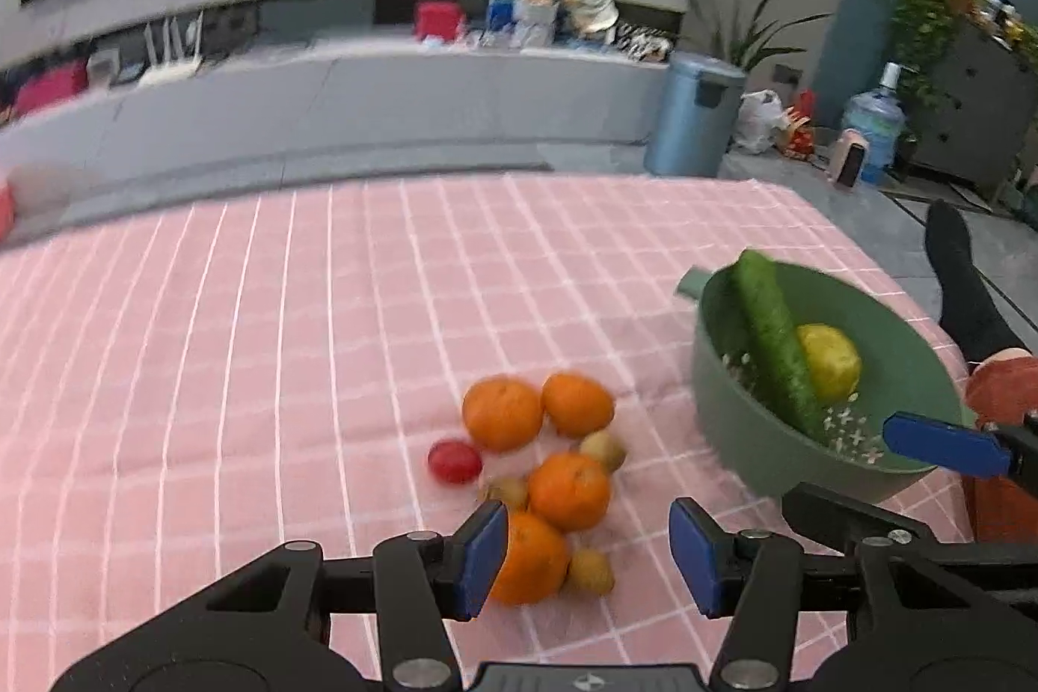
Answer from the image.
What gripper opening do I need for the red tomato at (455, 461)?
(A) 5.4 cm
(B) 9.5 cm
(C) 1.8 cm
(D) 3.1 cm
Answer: (D)
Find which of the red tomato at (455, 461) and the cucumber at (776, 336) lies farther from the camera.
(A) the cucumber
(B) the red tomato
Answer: (A)
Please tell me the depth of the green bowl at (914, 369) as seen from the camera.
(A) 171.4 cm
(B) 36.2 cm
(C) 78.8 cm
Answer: (B)
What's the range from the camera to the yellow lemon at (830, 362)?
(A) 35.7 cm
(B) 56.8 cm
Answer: (A)
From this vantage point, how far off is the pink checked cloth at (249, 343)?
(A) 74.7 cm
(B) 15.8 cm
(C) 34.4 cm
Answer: (C)
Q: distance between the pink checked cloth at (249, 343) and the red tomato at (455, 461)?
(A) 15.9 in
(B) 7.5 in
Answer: (B)
